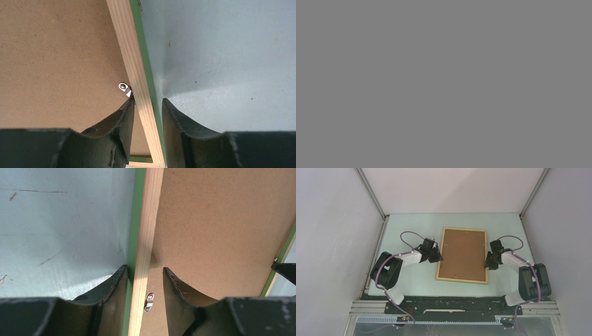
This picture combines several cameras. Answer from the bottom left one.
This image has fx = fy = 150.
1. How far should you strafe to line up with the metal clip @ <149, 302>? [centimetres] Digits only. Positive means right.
0.3
